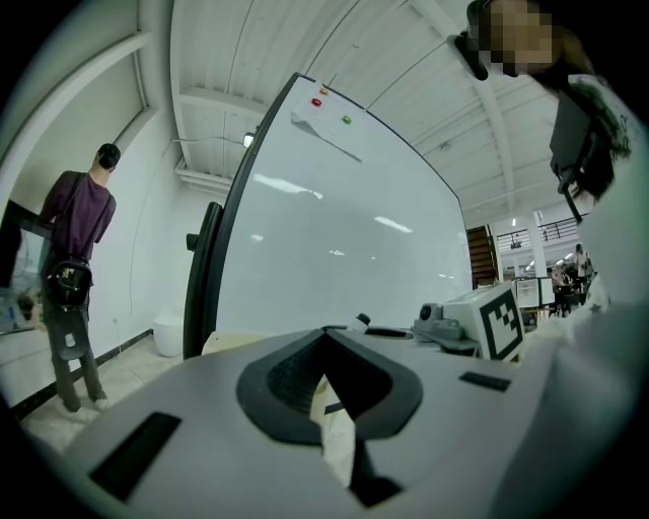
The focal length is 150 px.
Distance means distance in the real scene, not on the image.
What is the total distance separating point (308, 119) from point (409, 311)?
0.516m

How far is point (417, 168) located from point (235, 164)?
2.414m

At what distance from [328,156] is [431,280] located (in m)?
0.445

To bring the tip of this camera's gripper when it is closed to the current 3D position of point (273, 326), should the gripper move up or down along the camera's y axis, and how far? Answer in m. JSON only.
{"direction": "down", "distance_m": 0.041}

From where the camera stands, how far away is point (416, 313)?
1.150ft

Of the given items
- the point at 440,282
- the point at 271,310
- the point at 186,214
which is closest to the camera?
the point at 271,310

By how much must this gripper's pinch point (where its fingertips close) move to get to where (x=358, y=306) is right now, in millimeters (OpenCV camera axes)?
(53, 34, 158)

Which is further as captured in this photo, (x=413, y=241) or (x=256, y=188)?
(x=413, y=241)

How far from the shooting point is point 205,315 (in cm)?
15.2

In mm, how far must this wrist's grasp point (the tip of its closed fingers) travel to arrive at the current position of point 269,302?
122

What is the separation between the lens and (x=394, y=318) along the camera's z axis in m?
0.309

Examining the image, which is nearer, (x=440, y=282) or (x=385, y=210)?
(x=385, y=210)

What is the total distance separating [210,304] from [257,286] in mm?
64

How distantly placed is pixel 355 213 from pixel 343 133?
23.2cm

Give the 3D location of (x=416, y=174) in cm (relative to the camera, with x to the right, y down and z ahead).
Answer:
(34.4, -31.6, 48.3)

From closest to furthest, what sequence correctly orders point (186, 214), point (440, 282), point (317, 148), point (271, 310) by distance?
1. point (271, 310)
2. point (317, 148)
3. point (440, 282)
4. point (186, 214)

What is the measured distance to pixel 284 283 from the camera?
21.3 cm

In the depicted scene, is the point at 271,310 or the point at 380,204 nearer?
the point at 271,310

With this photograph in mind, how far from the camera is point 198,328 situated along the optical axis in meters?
0.143

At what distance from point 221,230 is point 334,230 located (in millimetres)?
178

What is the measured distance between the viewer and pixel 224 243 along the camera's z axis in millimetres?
178

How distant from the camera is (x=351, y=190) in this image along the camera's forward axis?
0.305 meters

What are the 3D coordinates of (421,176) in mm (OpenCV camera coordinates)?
(381, -324, 503)

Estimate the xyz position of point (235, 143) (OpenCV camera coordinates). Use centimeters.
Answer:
(-114.5, -148.7, 152.7)

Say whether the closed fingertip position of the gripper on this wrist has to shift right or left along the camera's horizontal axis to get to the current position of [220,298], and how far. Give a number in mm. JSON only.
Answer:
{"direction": "left", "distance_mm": 140}

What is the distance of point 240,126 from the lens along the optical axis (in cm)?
129.7

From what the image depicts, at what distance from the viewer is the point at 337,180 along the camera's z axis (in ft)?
0.951
